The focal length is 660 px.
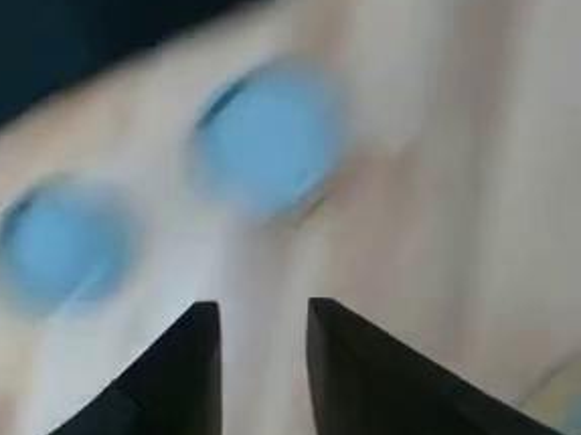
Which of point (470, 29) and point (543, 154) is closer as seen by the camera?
point (543, 154)

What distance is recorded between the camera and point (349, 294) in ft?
1.099

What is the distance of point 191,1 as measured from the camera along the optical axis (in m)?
0.350

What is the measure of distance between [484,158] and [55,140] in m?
0.232

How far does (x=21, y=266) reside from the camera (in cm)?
32.8

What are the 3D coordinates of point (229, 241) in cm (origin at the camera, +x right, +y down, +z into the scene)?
(-3.3, 1.3, 34.5)

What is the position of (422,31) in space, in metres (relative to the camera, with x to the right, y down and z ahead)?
(0.067, -0.097, 0.351)

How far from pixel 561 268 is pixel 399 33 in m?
0.146

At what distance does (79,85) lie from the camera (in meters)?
0.362

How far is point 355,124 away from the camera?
348 millimetres

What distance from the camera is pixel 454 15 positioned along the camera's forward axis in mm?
351

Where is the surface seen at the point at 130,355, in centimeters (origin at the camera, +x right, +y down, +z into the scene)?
(-8.6, 7.4, 34.2)

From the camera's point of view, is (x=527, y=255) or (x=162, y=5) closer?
(x=527, y=255)

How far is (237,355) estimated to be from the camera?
0.336 meters

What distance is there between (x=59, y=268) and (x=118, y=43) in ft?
0.418

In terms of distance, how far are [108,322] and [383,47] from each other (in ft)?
0.679

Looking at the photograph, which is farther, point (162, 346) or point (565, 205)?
point (565, 205)

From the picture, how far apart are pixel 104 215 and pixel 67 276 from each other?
45 mm

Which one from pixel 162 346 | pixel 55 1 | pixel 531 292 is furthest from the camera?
pixel 55 1

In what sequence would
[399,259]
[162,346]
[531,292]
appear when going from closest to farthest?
[162,346]
[531,292]
[399,259]

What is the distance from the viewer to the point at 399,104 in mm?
347

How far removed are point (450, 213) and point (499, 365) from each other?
0.084 m

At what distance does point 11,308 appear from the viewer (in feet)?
1.158
